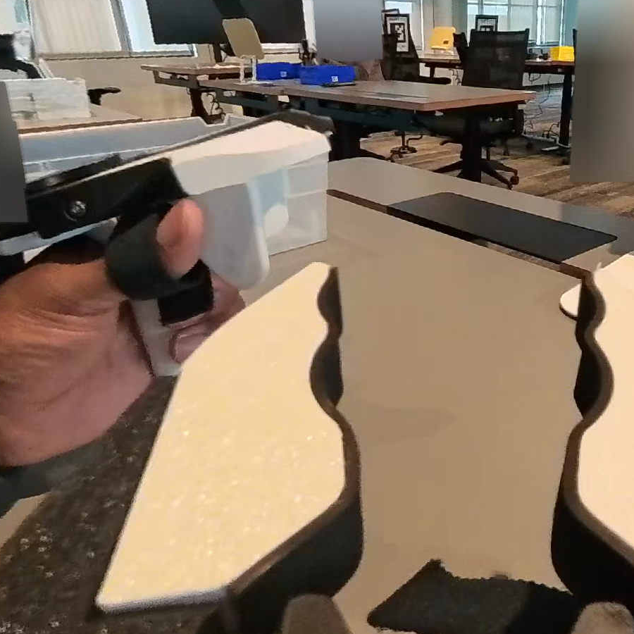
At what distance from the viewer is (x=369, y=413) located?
0.994ft

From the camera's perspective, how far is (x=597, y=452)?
0.07 meters

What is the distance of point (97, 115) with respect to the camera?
1.92 m

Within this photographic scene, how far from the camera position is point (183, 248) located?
23.0 cm

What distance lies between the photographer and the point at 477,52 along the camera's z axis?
3.70 m

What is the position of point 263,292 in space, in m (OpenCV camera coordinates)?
(-0.036, -0.020, 0.470)

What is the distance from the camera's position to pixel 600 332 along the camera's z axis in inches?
3.76

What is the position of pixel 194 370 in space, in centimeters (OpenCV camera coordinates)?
(-1.8, 0.8, 10.0)

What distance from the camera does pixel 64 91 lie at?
6.255 ft

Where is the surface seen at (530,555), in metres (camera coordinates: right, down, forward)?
(0.081, 0.091, 0.204)

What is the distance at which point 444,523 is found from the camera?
0.742ft

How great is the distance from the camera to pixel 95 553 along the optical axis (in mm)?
74
